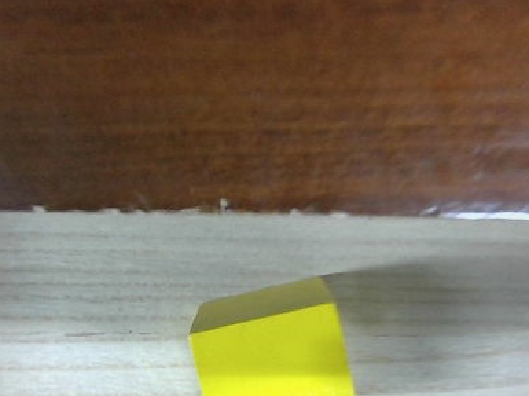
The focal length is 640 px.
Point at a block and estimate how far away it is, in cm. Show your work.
Location: (268, 351)
Edge pixels: (202, 392), (346, 360)
Size in the image = √((346 - 202)² + (392 - 360)²) = 148 px
Real size ≈ 5.0 cm
Distance from the camera = focal length × real size / size in the image = 640 × 5.0 / 148 = 21.6 cm
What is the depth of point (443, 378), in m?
0.264
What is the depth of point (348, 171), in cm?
16.2
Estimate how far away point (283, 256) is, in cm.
25.4
